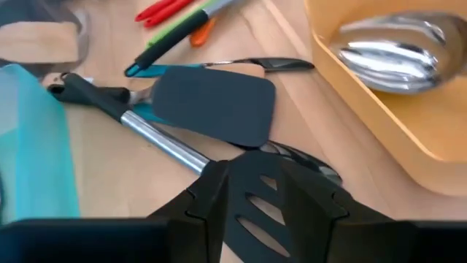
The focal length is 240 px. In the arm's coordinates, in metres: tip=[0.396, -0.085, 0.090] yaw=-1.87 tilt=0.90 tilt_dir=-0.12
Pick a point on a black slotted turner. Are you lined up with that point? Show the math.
Black slotted turner: at (251, 208)
Spot straight below the gripper: (270, 209)
Error right in the picture ≈ -0.016 m
Error up in the picture ≈ 0.001 m
Picture right, in the arm's axes = (cos(yaw), sin(yaw)) = (cos(-1.87), sin(-1.87)) = (-0.295, -0.956)
Picture up, in the arm's axes = (-sin(yaw), cos(yaw)) = (0.956, -0.295)
Move = error right * picture right + error up * picture up = -0.016 * (-0.295, -0.956) + 0.001 * (0.956, -0.295) = (0.006, 0.015) m
Goal = tip + move = (0.396, -0.085) + (0.006, 0.015) = (0.402, -0.070) m
Distance to move = sqrt(0.006^2 + 0.015^2) = 0.016 m
Lined up (within 0.02 m)? 0.016 < 0.02, so yes
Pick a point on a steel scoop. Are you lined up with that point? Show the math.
Steel scoop: at (395, 50)
Spot straight below the gripper: (270, 209)
Error right in the picture ≈ 0.117 m
Error up in the picture ≈ 0.121 m
Picture right, in the arm's axes = (cos(yaw), sin(yaw)) = (cos(-1.87), sin(-1.87)) = (-0.295, -0.956)
Picture up, in the arm's axes = (-sin(yaw), cos(yaw)) = (0.956, -0.295)
Move = error right * picture right + error up * picture up = 0.117 * (-0.295, -0.956) + 0.121 * (0.956, -0.295) = (0.081, -0.148) m
Goal = tip + move = (0.396, -0.085) + (0.081, -0.148) = (0.477, -0.233) m
Distance to move = sqrt(0.081^2 + (-0.148)^2) = 0.169 m
Lined up (within 0.02 m)? 0.169 >= 0.02, so no
